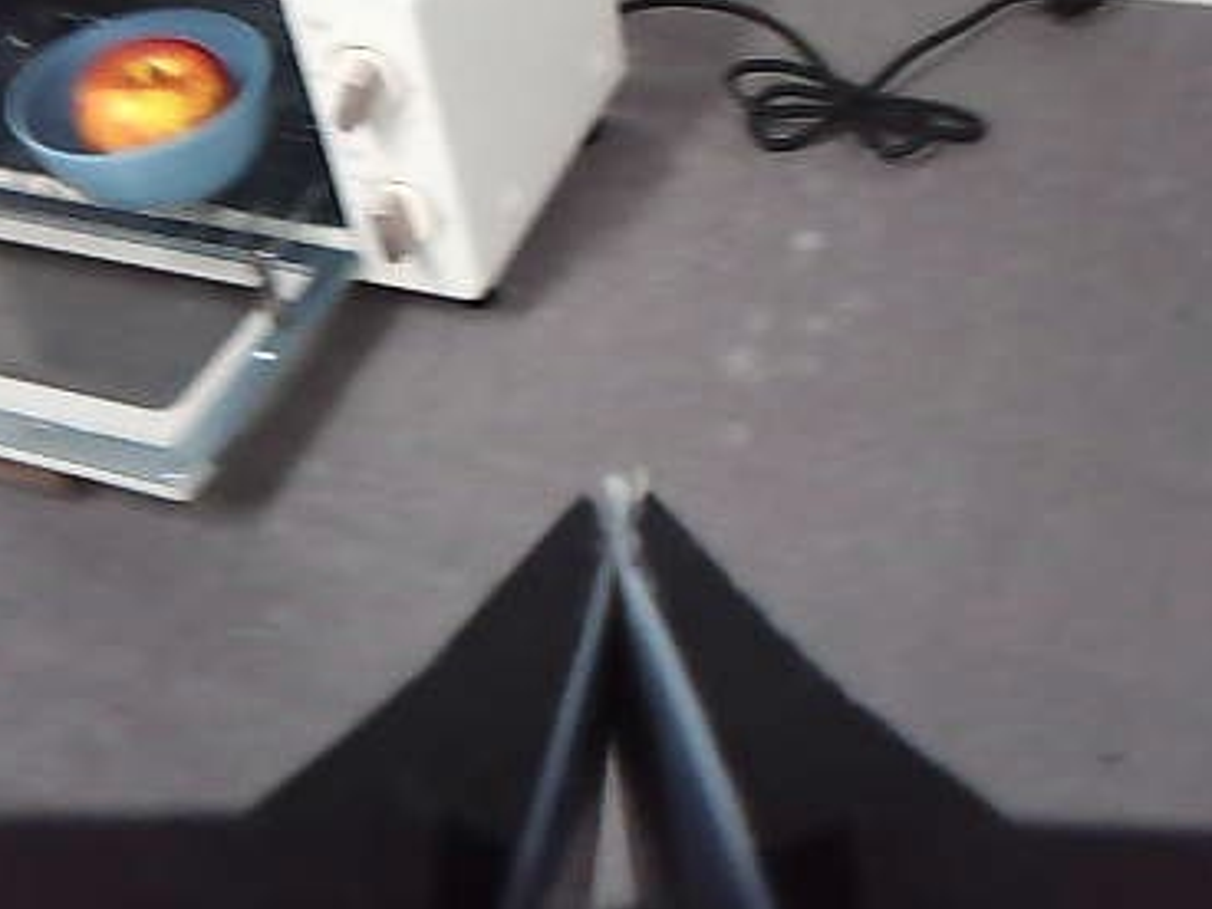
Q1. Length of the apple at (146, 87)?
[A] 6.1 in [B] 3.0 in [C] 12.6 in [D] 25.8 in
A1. [B] 3.0 in

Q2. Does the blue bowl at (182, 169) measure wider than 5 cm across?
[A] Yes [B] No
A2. [A] Yes

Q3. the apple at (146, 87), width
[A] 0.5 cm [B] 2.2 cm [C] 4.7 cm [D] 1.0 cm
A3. [C] 4.7 cm

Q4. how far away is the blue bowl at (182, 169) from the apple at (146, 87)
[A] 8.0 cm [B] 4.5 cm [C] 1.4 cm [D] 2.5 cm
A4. [B] 4.5 cm

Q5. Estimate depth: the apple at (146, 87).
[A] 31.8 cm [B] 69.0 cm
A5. [B] 69.0 cm

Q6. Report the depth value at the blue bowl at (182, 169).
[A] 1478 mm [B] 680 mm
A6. [B] 680 mm

